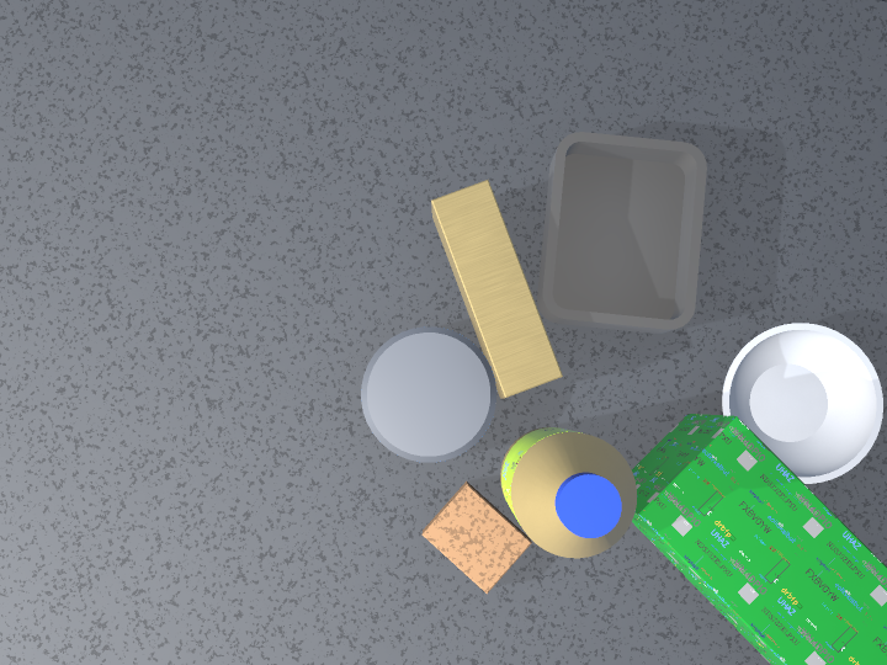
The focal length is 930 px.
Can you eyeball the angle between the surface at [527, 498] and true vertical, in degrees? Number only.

30

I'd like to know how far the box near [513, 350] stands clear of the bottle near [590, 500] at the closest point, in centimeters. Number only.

3

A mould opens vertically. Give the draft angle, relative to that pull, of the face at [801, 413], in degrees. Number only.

90

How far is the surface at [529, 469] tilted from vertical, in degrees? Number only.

30

